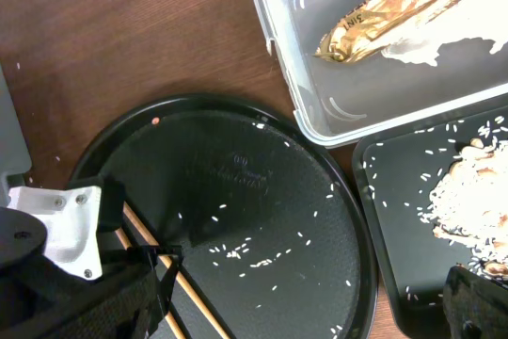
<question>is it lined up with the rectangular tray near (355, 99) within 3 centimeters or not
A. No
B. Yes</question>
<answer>A</answer>
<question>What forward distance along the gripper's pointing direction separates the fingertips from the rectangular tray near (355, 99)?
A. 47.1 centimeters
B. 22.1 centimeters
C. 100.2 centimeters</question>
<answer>B</answer>
